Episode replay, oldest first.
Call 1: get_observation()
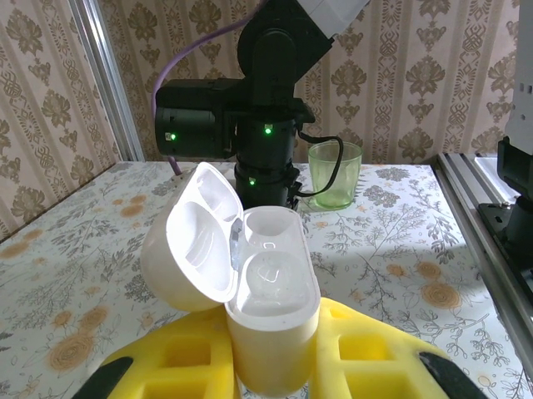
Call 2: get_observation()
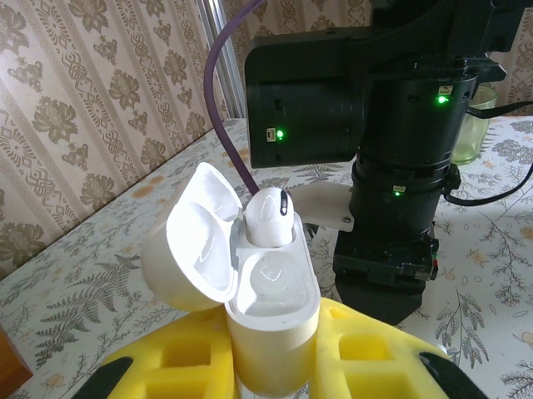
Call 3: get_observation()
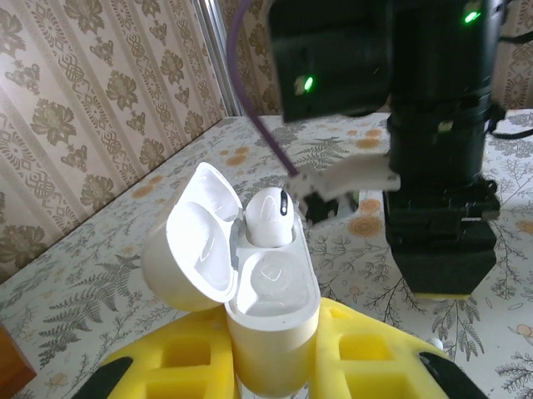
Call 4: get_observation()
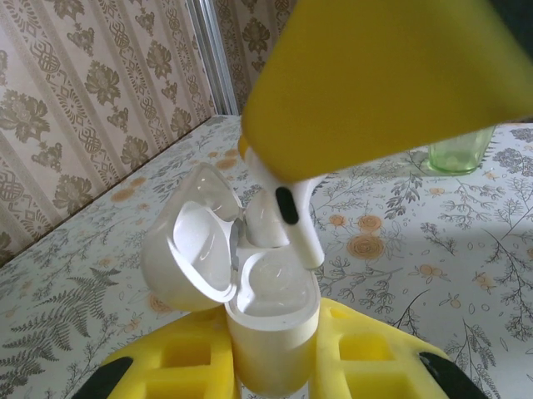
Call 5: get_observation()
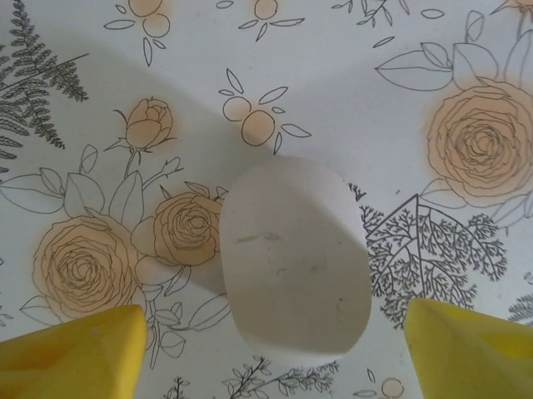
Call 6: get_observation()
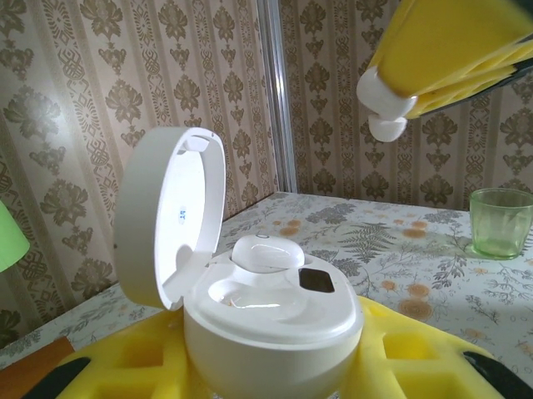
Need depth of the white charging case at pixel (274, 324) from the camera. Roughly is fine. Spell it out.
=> three inches
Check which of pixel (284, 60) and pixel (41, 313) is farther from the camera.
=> pixel (284, 60)
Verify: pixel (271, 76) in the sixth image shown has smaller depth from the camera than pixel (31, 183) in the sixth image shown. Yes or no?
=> no
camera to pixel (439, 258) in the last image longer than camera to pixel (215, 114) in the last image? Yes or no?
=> no
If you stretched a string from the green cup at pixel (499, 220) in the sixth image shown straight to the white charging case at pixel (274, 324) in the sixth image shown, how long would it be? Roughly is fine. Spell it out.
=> twenty inches
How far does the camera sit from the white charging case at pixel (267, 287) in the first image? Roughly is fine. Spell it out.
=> three inches
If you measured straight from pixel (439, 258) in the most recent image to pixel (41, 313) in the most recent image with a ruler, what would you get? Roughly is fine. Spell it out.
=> twenty-four inches
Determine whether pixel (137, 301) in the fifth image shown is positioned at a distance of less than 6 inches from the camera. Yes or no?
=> yes
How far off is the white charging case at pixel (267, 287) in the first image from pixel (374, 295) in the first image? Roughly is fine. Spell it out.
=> thirteen inches
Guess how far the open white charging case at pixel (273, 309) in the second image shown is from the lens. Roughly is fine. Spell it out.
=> three inches
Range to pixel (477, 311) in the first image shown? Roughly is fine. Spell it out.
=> thirteen inches
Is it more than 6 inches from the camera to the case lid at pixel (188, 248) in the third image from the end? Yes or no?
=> no
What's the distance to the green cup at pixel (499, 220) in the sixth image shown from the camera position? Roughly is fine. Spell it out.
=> eighteen inches
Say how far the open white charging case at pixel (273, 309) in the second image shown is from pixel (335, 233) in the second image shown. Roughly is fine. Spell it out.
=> thirteen inches
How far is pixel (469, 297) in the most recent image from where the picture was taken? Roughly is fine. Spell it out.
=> sixteen inches
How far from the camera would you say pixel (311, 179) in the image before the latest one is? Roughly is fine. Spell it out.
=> three inches
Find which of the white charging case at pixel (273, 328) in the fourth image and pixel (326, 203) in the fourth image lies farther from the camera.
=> pixel (326, 203) in the fourth image
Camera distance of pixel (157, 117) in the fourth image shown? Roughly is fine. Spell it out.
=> twenty-six inches
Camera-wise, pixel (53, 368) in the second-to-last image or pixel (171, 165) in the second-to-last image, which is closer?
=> pixel (53, 368) in the second-to-last image
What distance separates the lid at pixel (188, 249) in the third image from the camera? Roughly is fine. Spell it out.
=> three inches
